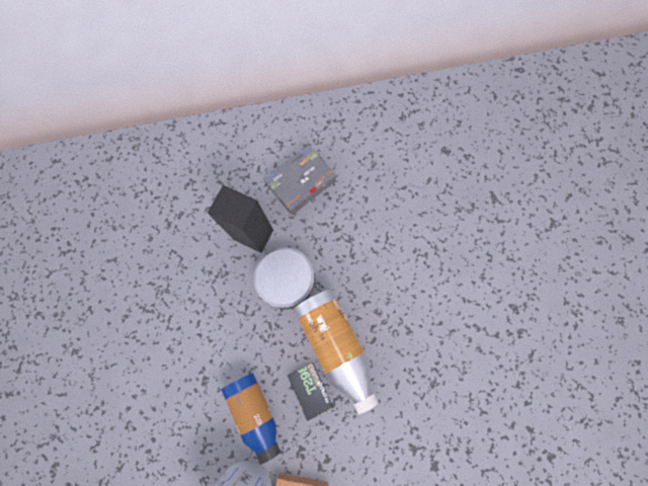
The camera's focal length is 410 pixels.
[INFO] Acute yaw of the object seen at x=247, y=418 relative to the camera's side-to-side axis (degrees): 63
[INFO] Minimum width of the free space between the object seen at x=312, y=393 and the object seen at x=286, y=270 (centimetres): 8
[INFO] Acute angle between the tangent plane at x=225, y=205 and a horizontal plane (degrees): 0
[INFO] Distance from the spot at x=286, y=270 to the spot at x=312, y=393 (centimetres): 17
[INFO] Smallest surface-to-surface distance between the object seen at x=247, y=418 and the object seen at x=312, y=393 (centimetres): 4
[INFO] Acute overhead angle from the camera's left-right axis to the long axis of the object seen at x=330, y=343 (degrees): 62
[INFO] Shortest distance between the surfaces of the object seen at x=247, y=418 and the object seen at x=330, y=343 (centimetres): 9
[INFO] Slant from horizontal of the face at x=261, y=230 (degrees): 90
